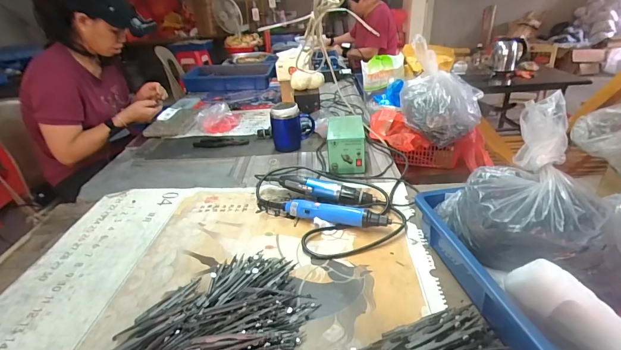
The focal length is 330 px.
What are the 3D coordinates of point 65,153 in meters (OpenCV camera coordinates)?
(-0.738, -0.063, 0.997)

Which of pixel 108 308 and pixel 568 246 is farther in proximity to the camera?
pixel 108 308

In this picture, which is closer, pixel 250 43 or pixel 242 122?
pixel 242 122

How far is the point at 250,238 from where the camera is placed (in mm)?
618

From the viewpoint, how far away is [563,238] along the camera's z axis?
38.0 centimetres

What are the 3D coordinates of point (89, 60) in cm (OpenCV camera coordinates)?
(-71.4, -37.0, 107.2)

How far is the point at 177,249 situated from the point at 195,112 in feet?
2.407

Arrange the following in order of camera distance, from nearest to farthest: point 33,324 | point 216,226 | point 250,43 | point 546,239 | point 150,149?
1. point 546,239
2. point 33,324
3. point 216,226
4. point 150,149
5. point 250,43

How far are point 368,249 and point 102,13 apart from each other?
1006mm

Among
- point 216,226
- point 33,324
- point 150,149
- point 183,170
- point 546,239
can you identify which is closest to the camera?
point 546,239

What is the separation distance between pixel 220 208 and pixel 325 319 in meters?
0.354

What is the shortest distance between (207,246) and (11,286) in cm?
30.8

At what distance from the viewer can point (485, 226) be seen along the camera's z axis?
42.1 centimetres

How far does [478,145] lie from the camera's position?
947mm

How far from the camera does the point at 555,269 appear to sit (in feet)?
1.092

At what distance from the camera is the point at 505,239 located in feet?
1.349

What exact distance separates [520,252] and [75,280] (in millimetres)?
664

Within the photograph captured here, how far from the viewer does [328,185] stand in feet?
2.288

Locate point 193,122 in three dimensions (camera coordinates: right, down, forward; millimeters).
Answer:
(-395, -178, 1121)

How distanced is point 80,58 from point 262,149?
643 millimetres

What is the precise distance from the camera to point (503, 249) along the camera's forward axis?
0.422 metres

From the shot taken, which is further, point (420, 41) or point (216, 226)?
point (420, 41)

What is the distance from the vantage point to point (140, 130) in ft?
3.627
